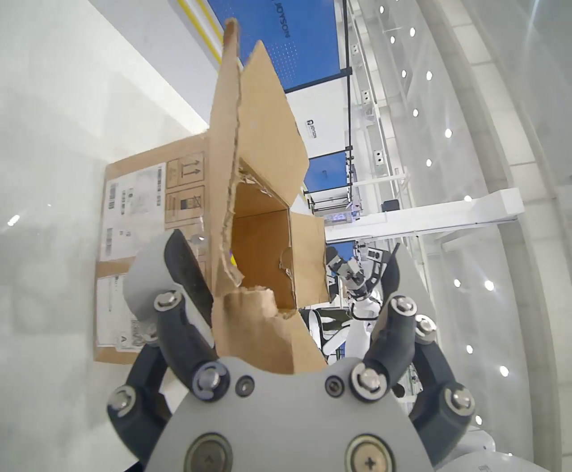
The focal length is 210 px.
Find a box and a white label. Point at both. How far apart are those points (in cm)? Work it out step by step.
Box: at (245, 149), depth: about 29.2 cm
White label: at (134, 205), depth: about 23.8 cm
Gap across the image: about 14.4 cm
Depth gap = 29.2 - 23.8 = 5.4 cm
Distance = sqrt(gap across the image^2 + depth gap^2) = sqrt(14.4^2 + 5.4^2) = 15.4 cm
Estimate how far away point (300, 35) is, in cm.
177.1
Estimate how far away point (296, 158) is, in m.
0.440
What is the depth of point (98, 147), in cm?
26.0
